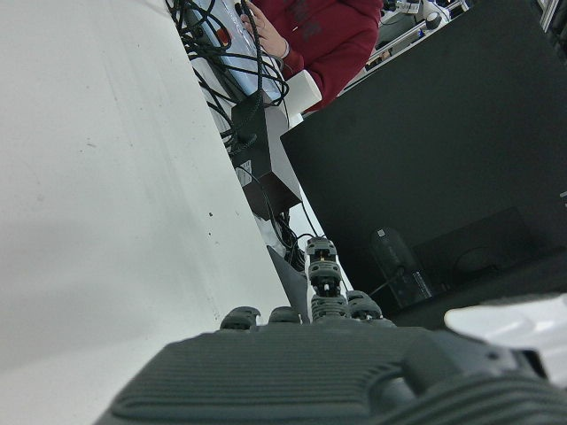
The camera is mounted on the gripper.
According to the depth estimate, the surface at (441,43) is 0.46 metres from the camera.
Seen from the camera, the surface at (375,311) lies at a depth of 0.16 metres.
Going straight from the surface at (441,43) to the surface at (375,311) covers 0.40 metres.
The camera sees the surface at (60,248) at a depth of 0.23 metres.
